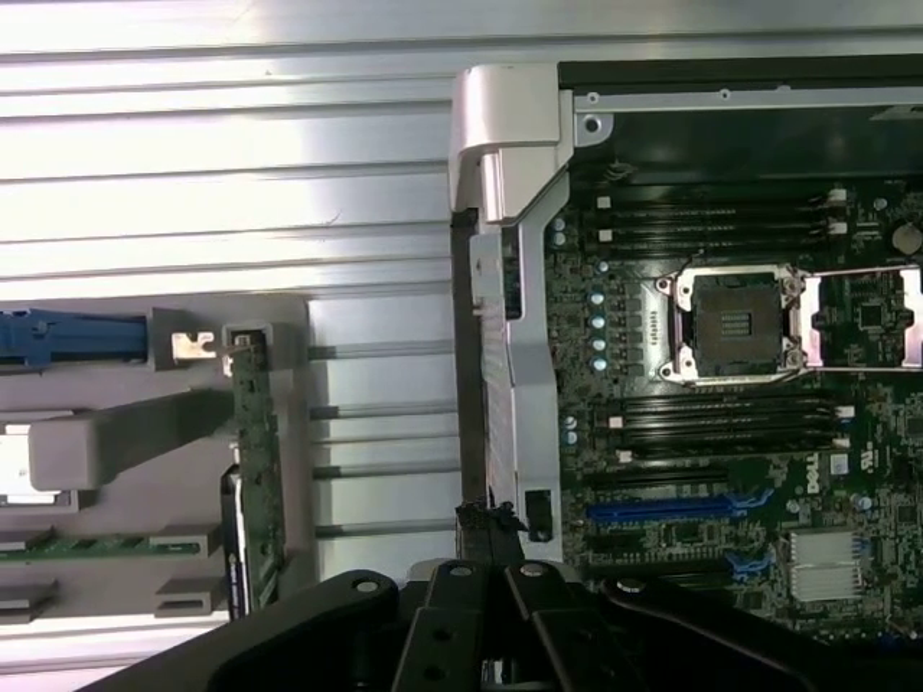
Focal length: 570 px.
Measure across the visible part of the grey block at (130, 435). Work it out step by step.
Physical size ~ 2.8 cm
Endpoints: (125, 405), (136, 464)
Apparent size = sqrt((136 - 125)**2 + (464 - 405)**2) = 60 px
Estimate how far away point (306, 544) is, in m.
0.373
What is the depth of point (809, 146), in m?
0.276
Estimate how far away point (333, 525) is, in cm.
38.1
